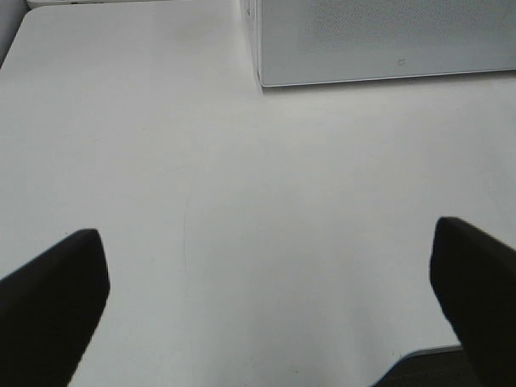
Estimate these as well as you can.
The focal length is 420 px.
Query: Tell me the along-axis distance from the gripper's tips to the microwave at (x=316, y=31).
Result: Approximately 38.4 cm.
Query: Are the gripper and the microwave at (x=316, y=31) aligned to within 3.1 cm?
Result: No.
